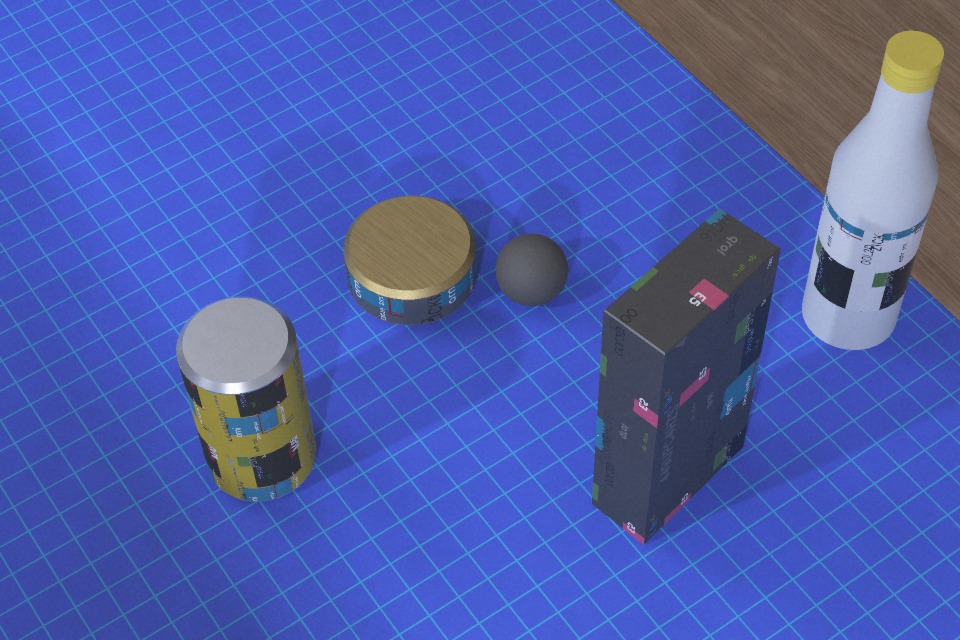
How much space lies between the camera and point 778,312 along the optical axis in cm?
110.1

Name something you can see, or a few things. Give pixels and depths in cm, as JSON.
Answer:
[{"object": "box", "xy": [680, 372], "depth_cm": 88.0}]

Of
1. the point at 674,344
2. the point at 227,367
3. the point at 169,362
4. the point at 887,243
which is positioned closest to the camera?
the point at 674,344

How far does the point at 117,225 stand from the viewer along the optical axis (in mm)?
1155

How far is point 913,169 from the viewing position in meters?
0.960

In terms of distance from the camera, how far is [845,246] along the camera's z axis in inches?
39.79

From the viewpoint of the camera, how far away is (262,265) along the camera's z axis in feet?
3.715

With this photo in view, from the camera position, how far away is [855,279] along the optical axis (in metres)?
1.027

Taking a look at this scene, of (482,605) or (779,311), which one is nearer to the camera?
(482,605)

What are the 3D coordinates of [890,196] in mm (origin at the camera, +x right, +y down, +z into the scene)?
(230, -69, 967)

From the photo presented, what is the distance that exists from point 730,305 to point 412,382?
0.862ft

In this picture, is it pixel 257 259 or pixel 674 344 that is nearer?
pixel 674 344

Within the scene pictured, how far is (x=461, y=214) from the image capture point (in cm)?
111.2

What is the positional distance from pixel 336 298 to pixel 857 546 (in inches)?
14.25

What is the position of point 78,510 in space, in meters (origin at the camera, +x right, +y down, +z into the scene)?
(-0.238, 0.113, 1.025)

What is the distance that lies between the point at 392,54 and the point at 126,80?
0.191m

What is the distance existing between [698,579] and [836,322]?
0.626 ft

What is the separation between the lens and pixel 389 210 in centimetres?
111.2
